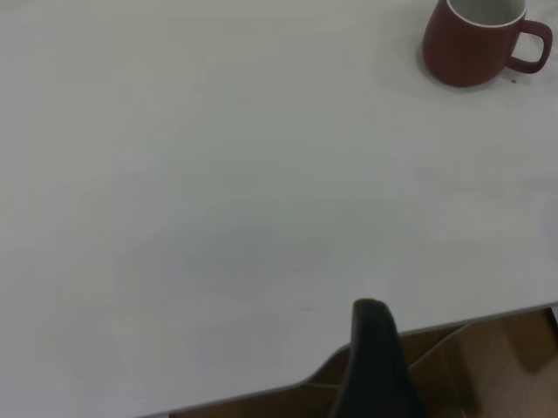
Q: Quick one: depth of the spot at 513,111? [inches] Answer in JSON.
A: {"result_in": 21.9}
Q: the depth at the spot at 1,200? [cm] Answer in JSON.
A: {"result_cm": 51.1}
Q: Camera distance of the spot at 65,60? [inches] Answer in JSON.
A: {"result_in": 23.0}
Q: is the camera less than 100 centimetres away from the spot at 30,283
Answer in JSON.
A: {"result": true}
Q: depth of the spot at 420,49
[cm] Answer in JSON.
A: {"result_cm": 59.2}
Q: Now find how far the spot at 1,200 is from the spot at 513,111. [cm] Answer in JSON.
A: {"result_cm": 51.5}
